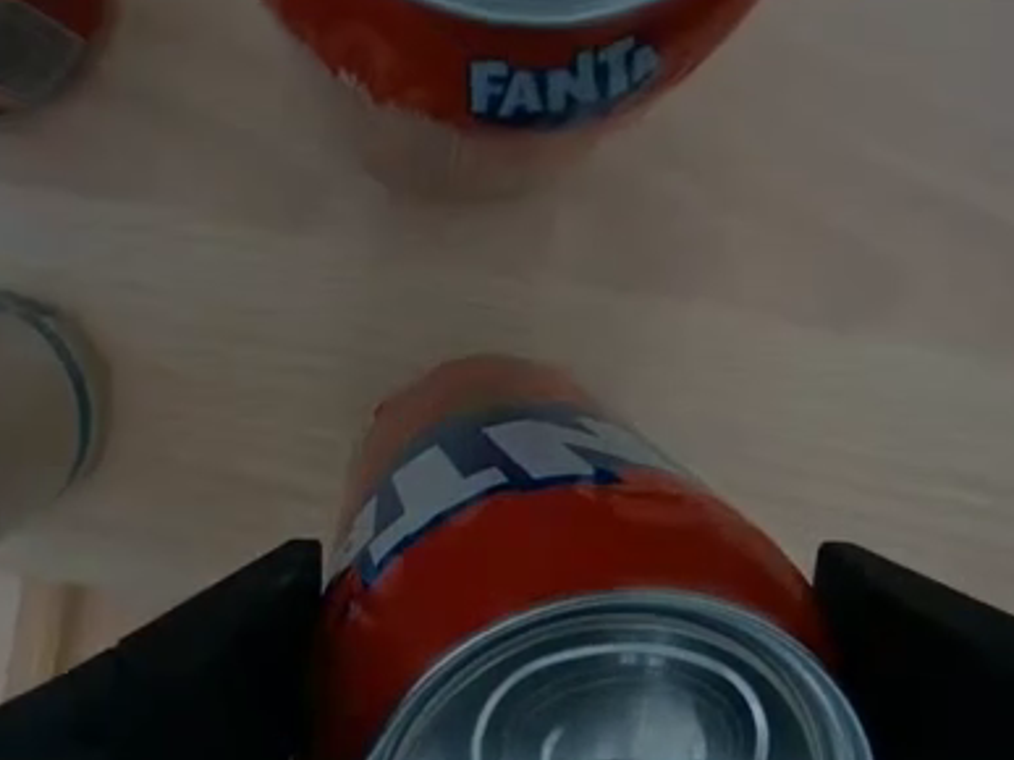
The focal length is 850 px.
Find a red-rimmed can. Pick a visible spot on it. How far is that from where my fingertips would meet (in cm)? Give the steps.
Where the fingertips would meet: pixel (571, 589), depth ≈ 11.0 cm
Red-rimmed can: pixel (572, 638), depth ≈ 7.9 cm
Ahead = object depth − fingertip depth = 7.9 − 11.0 = -3.1 cm
Right of the fingertips ≈ -0.3 cm
Down from the fingertips ≈ -0.1 cm
Distance = √(ahead² + right² + down²) = √((-3.1)² + (-0.3)² + (-0.1)²) = 3.1 cm
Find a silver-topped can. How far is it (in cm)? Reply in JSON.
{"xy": [624, 758], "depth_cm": 8.2}
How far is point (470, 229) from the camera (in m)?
0.199
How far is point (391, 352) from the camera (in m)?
0.203
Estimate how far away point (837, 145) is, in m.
0.201
